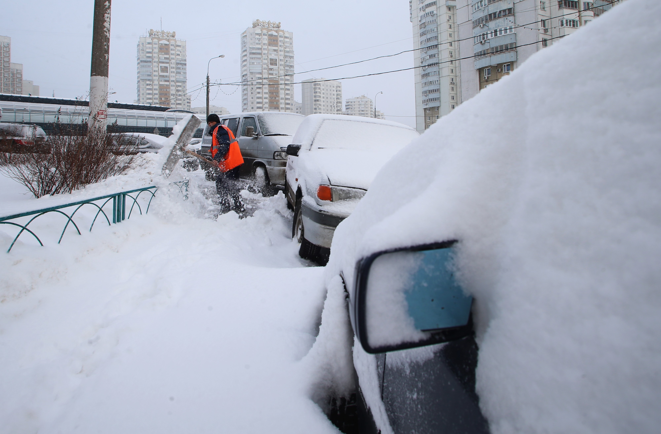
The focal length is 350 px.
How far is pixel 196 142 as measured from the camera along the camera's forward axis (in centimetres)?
2353

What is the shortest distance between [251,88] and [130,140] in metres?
43.4

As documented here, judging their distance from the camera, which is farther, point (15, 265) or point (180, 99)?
point (180, 99)

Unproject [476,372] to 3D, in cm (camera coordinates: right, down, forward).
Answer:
(28, 29, 66)

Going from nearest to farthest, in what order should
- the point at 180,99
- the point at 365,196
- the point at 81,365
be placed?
the point at 365,196, the point at 81,365, the point at 180,99

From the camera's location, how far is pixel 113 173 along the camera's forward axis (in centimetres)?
712

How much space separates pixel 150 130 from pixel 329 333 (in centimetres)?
3694

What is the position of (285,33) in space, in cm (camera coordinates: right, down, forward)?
(-578, -2381, 4566)

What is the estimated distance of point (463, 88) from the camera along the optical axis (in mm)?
19438

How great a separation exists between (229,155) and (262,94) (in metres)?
45.2

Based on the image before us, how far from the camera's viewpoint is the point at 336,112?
56.3 metres

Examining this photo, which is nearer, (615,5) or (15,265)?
(615,5)

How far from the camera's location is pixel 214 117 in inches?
255

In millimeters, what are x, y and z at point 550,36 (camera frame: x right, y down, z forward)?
(7764, -6362, 12445)

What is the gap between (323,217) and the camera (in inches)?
143

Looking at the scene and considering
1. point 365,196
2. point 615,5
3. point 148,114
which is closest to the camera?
point 615,5

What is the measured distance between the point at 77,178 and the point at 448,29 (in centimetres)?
3293

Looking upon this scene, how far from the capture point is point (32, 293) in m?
2.86

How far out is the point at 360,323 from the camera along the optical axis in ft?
2.13

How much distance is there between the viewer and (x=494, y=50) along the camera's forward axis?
2173 centimetres

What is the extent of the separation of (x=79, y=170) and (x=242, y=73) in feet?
145

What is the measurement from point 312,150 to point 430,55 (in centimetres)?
3555

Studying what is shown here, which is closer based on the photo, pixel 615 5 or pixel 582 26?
pixel 615 5
